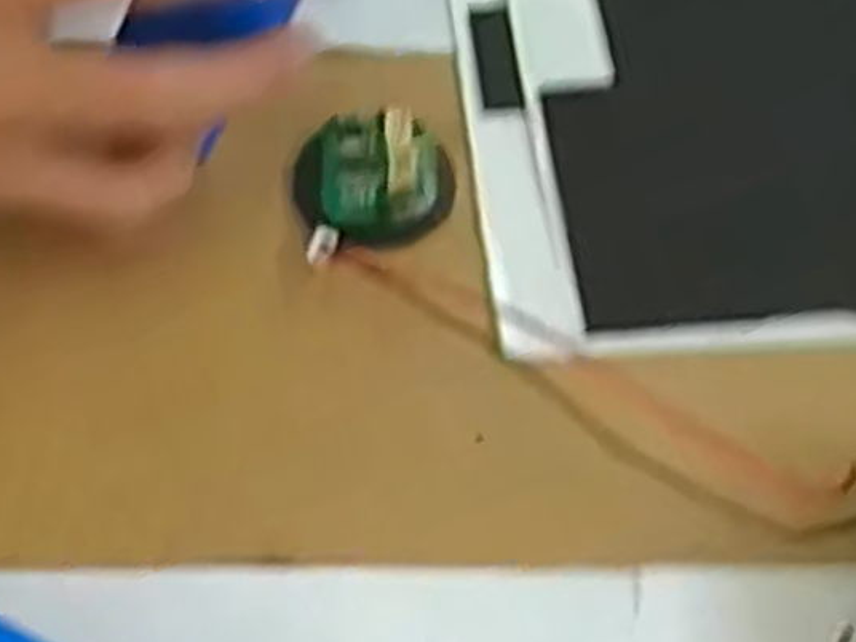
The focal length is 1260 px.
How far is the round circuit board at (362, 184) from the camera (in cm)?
30.0
